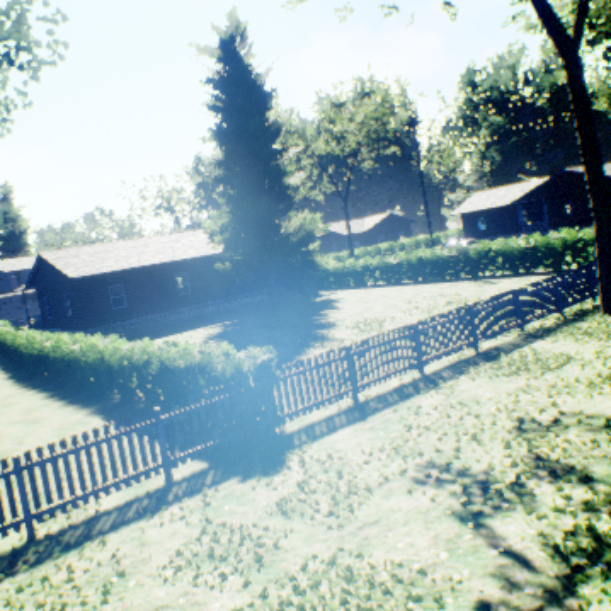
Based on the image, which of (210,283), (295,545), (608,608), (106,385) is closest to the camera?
(608,608)

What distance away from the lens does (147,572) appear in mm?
7128

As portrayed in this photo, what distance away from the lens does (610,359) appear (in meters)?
13.8

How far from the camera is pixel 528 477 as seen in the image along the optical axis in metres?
8.40

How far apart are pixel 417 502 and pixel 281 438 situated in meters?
4.01

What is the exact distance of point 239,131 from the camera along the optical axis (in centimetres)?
3576

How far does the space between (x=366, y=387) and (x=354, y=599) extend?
8483mm

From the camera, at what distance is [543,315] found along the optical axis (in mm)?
19188

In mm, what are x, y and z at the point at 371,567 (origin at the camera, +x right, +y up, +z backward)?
(724, -3050, -6672)

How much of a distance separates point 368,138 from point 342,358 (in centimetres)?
5683

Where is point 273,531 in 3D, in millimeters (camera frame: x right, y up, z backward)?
(-501, -3145, -7753)

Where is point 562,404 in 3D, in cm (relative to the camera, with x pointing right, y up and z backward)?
(483, -186, -1131)

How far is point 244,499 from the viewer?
8.92 m

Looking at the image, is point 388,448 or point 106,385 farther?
point 106,385

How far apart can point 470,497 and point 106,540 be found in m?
5.35

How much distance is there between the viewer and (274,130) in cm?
3747

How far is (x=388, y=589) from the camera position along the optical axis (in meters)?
6.22

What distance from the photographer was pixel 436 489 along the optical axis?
846 centimetres

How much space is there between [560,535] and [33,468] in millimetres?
7575

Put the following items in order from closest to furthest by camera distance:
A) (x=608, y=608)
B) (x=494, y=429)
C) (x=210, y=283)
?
(x=608, y=608) → (x=494, y=429) → (x=210, y=283)

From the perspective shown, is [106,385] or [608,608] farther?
[106,385]

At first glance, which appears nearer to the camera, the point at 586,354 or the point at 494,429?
the point at 494,429

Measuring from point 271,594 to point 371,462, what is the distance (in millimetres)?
3732
